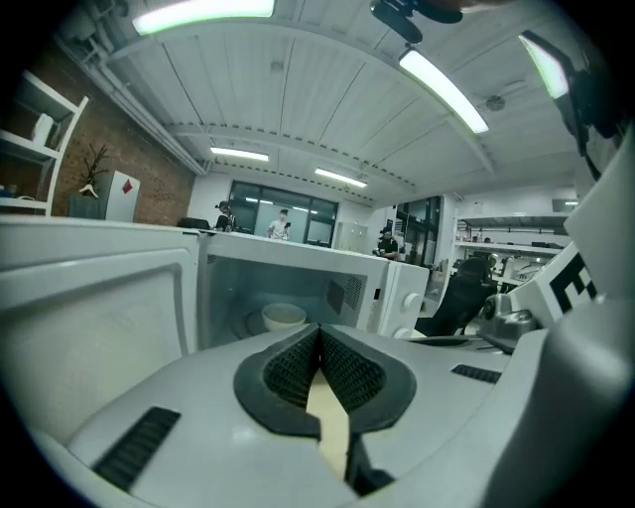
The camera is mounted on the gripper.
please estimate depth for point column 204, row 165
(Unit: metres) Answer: ~3.33 m
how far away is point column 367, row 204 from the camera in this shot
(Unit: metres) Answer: ~5.08 m
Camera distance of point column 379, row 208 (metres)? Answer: ~4.92 m
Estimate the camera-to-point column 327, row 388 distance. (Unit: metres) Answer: ~0.23 m
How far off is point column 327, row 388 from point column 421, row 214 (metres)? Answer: ~7.40 m
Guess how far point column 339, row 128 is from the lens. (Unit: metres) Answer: ~1.97 m
